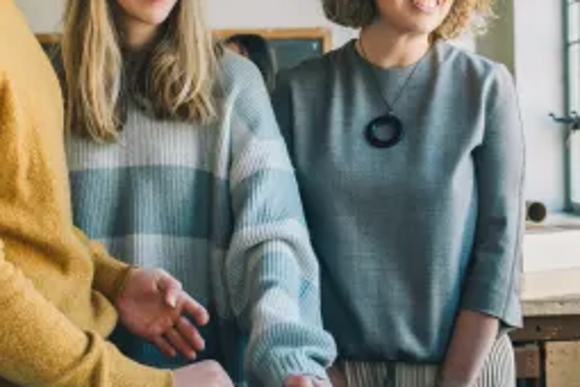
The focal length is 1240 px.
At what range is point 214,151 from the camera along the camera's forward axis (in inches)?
70.5

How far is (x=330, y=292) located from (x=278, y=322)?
35 centimetres

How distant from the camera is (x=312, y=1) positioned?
8.06 m

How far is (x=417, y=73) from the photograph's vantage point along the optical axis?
6.86 ft

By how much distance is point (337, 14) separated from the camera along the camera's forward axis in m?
2.21

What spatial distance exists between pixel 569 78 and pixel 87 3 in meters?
4.42

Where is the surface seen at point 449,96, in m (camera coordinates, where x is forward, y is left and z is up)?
(2.06, -0.27, 0.16)

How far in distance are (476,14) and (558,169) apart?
12.9 ft

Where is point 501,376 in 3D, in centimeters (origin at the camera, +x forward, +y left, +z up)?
(214, -37, -32)

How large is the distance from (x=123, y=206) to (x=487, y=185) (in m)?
0.63

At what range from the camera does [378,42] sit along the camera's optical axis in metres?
2.11

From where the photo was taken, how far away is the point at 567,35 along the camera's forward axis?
234 inches

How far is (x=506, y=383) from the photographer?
7.11 ft

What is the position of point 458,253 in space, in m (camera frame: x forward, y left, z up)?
(2.02, -0.28, -0.10)

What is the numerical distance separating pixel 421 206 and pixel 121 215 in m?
0.50

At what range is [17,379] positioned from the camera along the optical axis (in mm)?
1372

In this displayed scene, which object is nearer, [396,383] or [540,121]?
[396,383]

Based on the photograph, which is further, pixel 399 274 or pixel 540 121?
pixel 540 121

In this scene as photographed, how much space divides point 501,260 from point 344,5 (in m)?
0.53

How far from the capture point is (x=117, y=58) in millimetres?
1828
